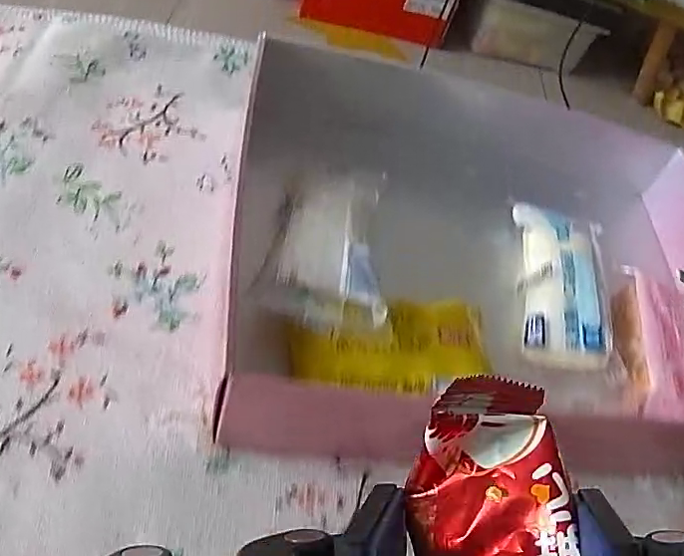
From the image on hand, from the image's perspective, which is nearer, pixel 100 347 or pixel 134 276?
pixel 100 347

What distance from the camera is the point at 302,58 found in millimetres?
354

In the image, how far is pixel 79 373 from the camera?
0.843 ft

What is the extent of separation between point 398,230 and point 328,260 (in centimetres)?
8.5

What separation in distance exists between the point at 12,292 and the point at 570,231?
0.827ft

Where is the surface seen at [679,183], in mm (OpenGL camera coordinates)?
(192, 57, -395)

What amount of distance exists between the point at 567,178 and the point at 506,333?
13.3 cm

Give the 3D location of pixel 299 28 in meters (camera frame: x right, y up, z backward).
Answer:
(-0.072, 0.367, -1.058)

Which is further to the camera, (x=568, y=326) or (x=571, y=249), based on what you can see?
(x=571, y=249)

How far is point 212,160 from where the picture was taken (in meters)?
0.345

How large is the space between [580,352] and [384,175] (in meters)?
0.134

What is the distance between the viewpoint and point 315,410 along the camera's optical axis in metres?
0.235

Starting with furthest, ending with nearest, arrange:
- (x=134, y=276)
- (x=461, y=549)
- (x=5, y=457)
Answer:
(x=134, y=276) > (x=5, y=457) > (x=461, y=549)

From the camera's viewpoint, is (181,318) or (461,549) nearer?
(461,549)

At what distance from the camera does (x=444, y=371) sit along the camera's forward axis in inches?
10.63

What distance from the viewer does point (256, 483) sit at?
9.73 inches

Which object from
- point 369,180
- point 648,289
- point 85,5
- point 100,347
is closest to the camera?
point 100,347

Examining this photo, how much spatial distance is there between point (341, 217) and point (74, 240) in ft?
0.365

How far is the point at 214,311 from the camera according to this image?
0.954 ft

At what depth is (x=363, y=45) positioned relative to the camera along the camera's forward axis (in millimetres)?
1063

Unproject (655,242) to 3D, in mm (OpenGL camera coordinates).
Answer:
(179, 22, -402)

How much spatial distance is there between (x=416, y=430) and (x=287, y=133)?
0.181 meters

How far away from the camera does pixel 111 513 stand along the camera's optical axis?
227 mm
